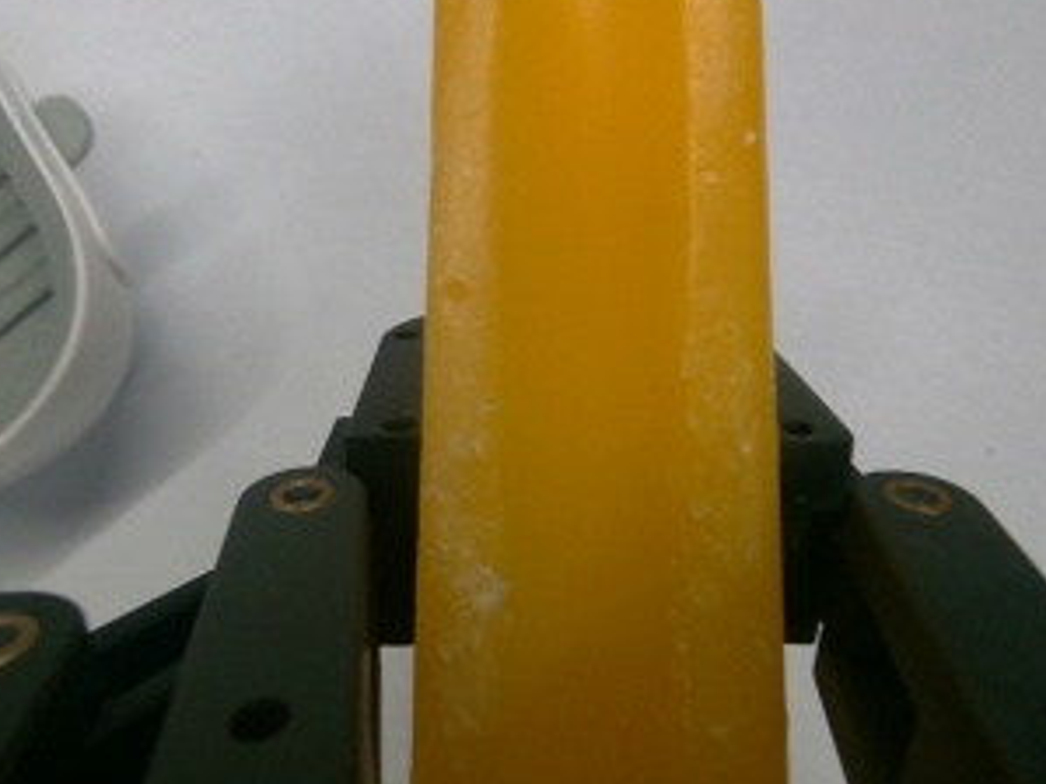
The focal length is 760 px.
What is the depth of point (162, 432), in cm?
20.6
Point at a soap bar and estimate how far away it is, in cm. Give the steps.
Position in the image: (603, 698)
Edge pixels: (425, 395), (771, 395)
Apparent span = 771 - 425 = 346 px
Real span: about 3.4 cm
Depth = focal length * real span / apparent span = 760 * 3.4 / 346 = 7.5 cm
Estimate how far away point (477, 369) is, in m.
0.074
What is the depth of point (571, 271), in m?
0.074
